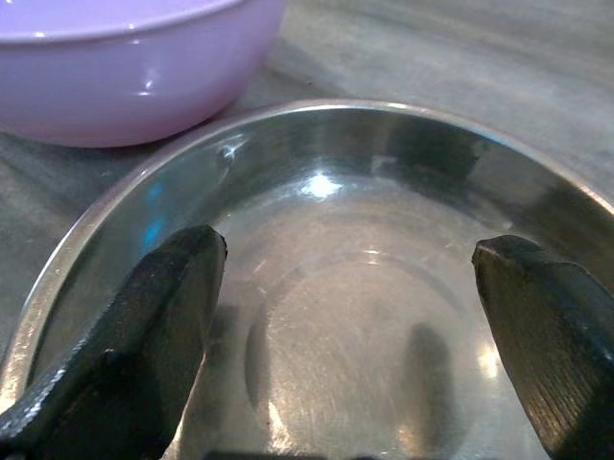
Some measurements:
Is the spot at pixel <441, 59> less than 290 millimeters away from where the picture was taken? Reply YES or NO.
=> YES
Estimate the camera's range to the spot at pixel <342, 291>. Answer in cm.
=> I'd say 12.7 centimeters.
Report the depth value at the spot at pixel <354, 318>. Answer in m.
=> It's roughly 0.122 meters from the lens.
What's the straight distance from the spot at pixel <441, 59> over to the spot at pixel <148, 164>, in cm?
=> About 16.9 centimeters, straight-line.
